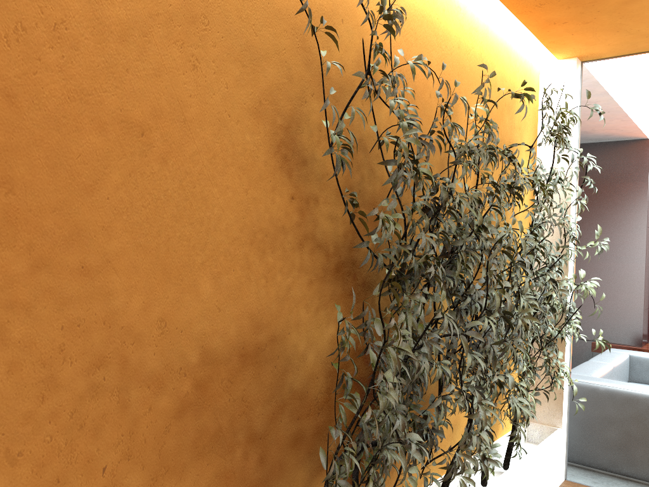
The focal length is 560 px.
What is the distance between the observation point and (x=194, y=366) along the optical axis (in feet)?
5.44

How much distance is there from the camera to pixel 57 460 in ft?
4.40

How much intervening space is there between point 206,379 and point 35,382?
1.69 feet

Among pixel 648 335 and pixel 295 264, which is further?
pixel 648 335

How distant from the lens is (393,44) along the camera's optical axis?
2.49 meters

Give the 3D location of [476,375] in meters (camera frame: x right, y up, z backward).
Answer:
(0.59, -0.51, -2.18)

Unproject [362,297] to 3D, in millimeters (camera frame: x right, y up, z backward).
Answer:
(157, -224, -2347)

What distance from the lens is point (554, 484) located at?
3802mm

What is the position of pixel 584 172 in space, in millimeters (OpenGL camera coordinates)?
(3177, 863, -6864)

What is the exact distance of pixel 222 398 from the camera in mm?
1751

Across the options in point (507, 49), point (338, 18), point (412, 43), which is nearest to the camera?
point (338, 18)

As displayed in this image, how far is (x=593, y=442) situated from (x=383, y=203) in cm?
336

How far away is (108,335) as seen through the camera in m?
1.44

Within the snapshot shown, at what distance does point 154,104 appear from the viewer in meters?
1.53

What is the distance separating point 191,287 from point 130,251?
0.75ft

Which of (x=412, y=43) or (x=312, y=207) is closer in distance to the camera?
(x=312, y=207)

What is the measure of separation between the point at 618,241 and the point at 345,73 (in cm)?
559

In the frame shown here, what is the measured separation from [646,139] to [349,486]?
6427 mm

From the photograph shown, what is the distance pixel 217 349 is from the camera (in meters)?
1.73

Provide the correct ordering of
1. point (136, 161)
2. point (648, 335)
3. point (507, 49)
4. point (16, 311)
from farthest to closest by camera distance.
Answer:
point (648, 335)
point (507, 49)
point (136, 161)
point (16, 311)

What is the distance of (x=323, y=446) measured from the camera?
217cm

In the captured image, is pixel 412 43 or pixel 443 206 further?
pixel 412 43

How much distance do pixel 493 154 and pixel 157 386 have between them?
5.96 ft
